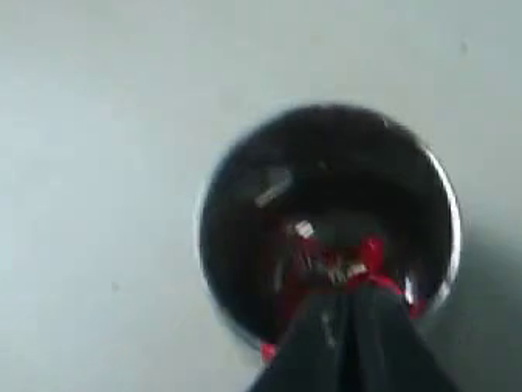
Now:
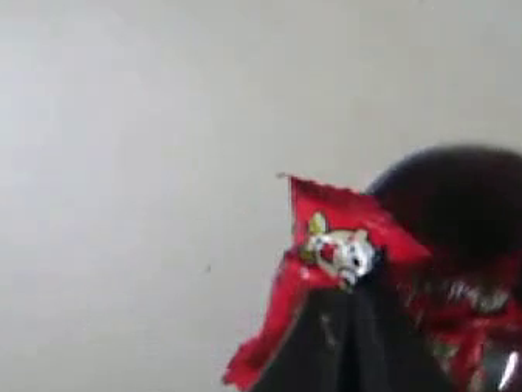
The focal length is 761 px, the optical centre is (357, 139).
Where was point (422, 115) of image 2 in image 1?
[284, 88]
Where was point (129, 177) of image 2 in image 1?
[16, 218]
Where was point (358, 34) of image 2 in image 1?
[208, 27]
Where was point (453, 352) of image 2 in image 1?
hidden
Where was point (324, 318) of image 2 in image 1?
on the gripper
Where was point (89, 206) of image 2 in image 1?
out of view
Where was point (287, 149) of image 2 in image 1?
[163, 153]
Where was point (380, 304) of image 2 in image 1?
on the gripper
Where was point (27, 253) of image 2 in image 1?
out of view
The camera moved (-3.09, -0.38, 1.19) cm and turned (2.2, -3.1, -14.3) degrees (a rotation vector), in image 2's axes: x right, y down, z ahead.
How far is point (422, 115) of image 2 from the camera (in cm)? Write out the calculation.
Same point in image 1: (284, 88)
Lens distortion: small
With the camera's turn undone = (284, 88) rotated by (-2.2, 3.1, 14.3) degrees = (336, 106)
Shift in x = 336 - 422 = -86 px
Pixels from centre = 336 - 357 = -21 px
Depth = (focal length * move right - pixels from centre * move ahead) / shift = (761 * (-3.09) - (-21) * 1.19) / (-86) = (-2351.49 - (-24.99)) / (-86) = -2326.5 / (-86) = 27.1 cm
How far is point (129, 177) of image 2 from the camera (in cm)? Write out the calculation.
Same point in image 1: (16, 218)
Lens distortion: small
With the camera's turn undone = (16, 218) rotated by (-2.2, 3.1, 14.3) degrees = (51, 165)
Shift in x = 51 - 129 = -78 px
Pixels from centre = 51 - 357 = -306 px
Depth = (focal length * move right - pixels from centre * move ahead) / shift = (761 * (-3.09) - (-306) * 1.19) / (-78) = (-2351.49 - (-364.14)) / (-78) = -1987.35 / (-78) = 25.5 cm
